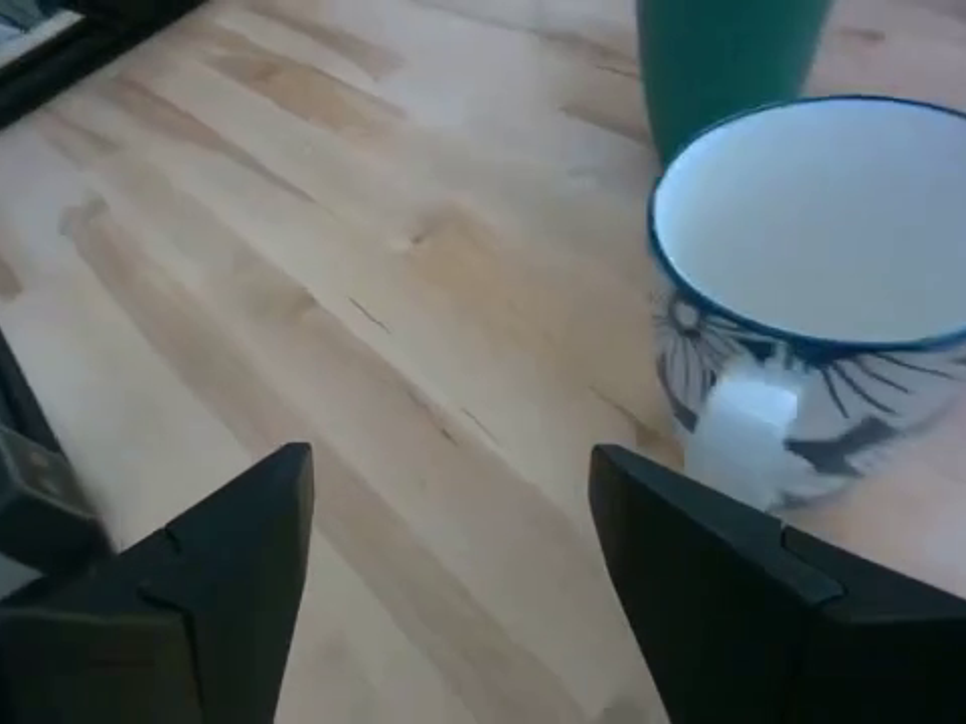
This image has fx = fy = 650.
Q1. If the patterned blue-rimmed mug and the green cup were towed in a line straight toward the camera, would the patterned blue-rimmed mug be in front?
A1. yes

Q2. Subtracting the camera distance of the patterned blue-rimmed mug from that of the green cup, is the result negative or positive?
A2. positive

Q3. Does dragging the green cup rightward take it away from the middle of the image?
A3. yes

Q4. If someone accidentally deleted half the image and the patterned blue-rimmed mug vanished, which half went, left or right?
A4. right

